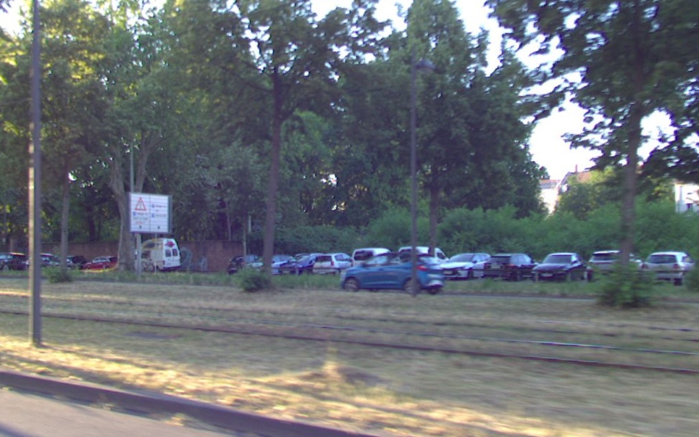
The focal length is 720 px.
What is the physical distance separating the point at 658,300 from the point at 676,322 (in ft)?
5.78

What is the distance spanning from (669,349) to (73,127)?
21197 millimetres

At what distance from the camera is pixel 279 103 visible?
25.3 meters

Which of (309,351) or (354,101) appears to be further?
(354,101)

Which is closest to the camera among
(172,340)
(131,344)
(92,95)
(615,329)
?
(131,344)

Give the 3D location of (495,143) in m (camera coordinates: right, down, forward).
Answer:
(5.83, -2.97, 30.16)

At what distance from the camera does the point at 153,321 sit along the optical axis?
537 inches

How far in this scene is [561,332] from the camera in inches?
472

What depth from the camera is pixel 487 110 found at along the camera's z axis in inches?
1115

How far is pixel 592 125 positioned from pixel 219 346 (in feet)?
68.7

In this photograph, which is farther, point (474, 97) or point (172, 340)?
point (474, 97)

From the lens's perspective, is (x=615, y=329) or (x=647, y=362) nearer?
(x=647, y=362)

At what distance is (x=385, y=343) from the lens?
10.6 meters

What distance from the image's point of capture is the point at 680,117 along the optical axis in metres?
23.9

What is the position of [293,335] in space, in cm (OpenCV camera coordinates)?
(-92, 183, 1147)

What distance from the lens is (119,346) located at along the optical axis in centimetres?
976

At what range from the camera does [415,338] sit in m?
11.2

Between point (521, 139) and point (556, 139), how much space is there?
3.16 meters

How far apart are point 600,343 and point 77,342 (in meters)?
7.62

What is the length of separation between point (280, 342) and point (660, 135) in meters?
21.5

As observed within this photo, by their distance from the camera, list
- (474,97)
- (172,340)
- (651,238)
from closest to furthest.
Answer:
(172,340), (474,97), (651,238)

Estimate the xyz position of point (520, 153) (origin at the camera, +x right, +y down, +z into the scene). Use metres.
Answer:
(6.89, -2.56, 30.40)

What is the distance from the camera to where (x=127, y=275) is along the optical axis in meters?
44.2
